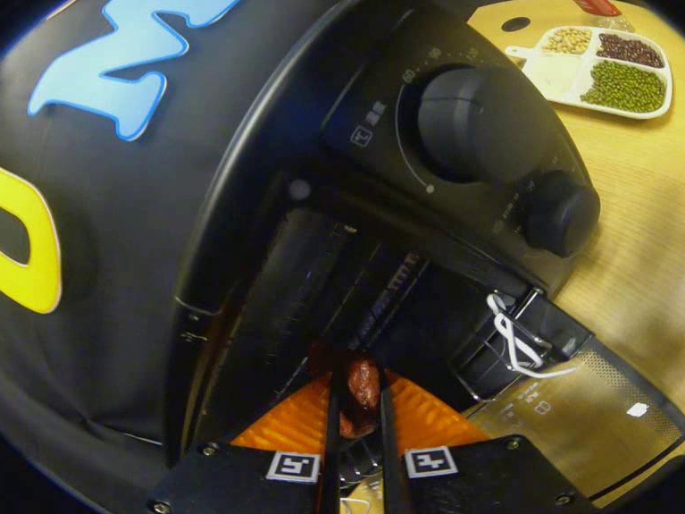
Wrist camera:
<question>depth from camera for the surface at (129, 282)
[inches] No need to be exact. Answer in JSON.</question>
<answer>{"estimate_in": 13}</answer>
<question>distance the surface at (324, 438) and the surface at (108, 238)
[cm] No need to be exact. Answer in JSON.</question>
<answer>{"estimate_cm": 41}</answer>
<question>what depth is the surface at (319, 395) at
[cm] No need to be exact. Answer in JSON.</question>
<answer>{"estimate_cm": 11}</answer>
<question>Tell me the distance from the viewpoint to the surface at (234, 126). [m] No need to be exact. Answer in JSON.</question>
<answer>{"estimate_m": 0.30}</answer>
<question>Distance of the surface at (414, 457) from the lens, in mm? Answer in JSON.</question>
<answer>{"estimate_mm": 61}</answer>
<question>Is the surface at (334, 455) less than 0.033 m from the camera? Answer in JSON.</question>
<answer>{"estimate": false}</answer>
